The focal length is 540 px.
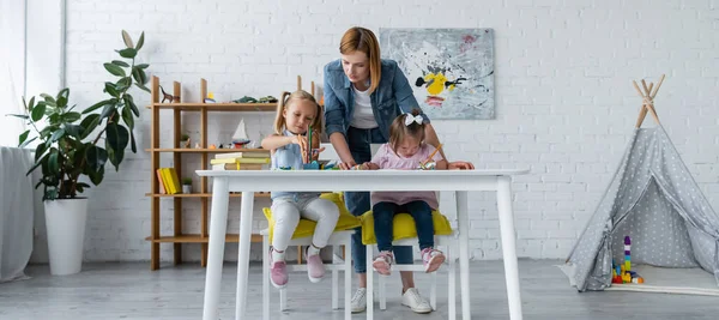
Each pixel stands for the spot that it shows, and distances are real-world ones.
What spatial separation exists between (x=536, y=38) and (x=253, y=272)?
8.47ft

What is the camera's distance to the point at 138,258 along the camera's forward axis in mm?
3881

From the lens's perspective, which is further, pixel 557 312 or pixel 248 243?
pixel 557 312

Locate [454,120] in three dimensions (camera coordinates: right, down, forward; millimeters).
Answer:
(687, -285, 3895)

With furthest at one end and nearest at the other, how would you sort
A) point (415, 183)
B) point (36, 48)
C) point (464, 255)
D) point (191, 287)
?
point (36, 48)
point (191, 287)
point (464, 255)
point (415, 183)

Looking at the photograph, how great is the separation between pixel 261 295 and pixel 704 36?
3.61 metres

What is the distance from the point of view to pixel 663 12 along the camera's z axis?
3.95 m

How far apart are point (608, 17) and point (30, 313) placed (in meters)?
4.01

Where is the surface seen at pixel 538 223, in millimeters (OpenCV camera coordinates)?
(1294, 459, 3902)

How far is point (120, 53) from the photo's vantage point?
3.62 m

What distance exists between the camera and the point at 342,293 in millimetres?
2838

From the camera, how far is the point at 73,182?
351cm

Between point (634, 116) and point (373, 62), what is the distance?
8.69ft

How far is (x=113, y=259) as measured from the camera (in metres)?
3.87

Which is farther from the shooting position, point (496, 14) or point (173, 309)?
point (496, 14)

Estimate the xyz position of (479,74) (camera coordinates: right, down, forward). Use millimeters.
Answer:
(870, -615, 3904)

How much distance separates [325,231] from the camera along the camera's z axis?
78.5 inches

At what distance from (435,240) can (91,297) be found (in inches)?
69.6

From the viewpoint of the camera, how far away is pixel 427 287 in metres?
2.94

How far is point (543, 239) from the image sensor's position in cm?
390

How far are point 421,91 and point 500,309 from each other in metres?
1.87

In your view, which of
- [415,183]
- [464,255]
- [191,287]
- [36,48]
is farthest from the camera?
[36,48]
